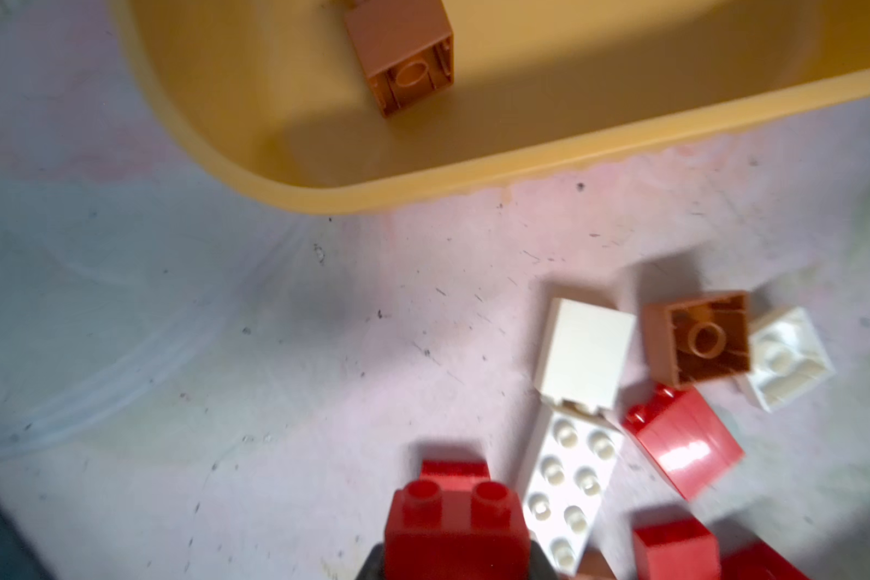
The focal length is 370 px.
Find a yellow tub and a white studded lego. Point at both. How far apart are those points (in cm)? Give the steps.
Yellow tub: at (599, 72), depth ≈ 14.6 cm
White studded lego: at (792, 366), depth ≈ 15.8 cm
Offset across the image ≈ 14.1 cm
Depth offset = 15.8 - 14.6 = 1.2 cm
Total distance = √(offset across the image² + depth offset²) = √(14.1² + 1.2²) = 14.2 cm
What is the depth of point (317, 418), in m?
0.17
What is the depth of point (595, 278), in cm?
16.0
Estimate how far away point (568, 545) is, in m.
0.16
